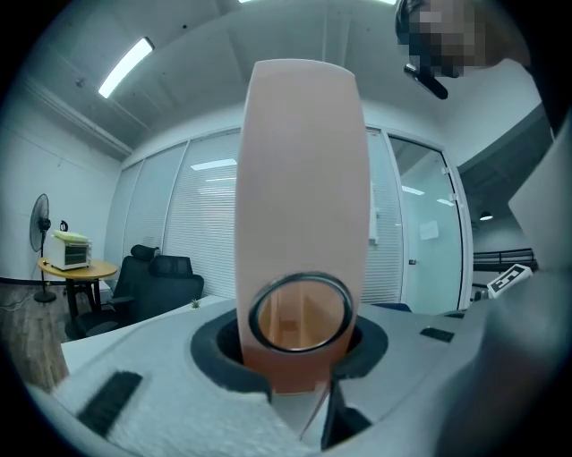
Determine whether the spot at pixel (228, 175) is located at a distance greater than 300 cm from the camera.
no

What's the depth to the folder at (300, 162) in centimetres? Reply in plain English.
From where the picture was taken, the folder at (300, 162) is about 4.8 cm away.

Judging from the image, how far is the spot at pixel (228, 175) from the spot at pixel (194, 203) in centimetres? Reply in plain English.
The distance separating the spot at pixel (228, 175) and the spot at pixel (194, 203) is roughly 41.2 cm.

